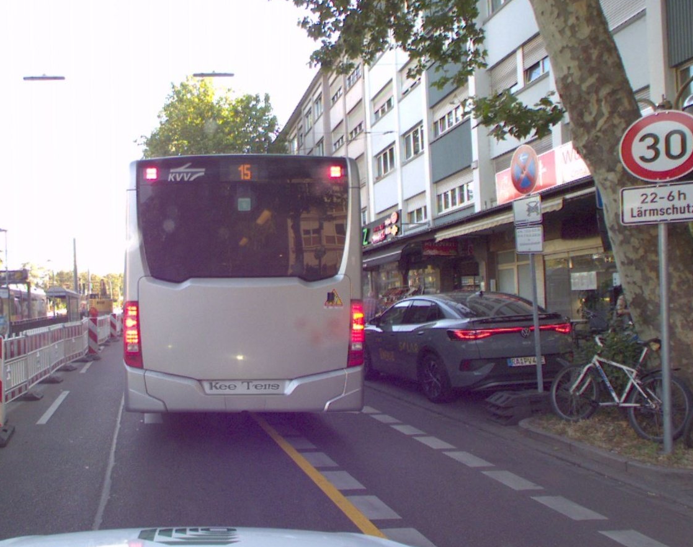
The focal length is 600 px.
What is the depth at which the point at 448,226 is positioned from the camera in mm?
19320

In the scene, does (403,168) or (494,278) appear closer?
(494,278)

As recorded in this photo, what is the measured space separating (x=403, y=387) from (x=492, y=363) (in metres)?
2.29

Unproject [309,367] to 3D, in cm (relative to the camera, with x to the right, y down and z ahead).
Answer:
(-41, 95, 626)

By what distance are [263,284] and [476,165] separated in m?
15.9

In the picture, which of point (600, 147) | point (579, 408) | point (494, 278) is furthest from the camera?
point (494, 278)

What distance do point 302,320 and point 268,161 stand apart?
168 cm

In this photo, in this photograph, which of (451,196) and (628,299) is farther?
(451,196)

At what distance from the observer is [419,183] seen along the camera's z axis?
2628 centimetres

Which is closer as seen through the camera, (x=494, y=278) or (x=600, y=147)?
(x=600, y=147)

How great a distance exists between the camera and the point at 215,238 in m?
6.10

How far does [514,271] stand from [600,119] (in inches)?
549

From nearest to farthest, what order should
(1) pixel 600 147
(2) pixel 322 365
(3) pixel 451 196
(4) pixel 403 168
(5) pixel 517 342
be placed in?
(2) pixel 322 365
(1) pixel 600 147
(5) pixel 517 342
(3) pixel 451 196
(4) pixel 403 168

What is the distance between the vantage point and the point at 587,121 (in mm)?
6813

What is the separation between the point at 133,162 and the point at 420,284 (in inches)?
829

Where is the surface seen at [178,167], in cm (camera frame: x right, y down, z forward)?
(-173, -109, 604)

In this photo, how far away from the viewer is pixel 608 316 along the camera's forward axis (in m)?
7.66

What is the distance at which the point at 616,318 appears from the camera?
756 cm

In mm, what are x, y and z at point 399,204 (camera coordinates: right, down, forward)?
(2012, -2981, 28200)

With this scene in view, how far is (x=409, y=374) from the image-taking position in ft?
33.7

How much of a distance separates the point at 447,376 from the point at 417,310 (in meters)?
1.50

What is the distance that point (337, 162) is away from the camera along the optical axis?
6.52 metres

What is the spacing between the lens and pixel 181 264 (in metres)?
5.97
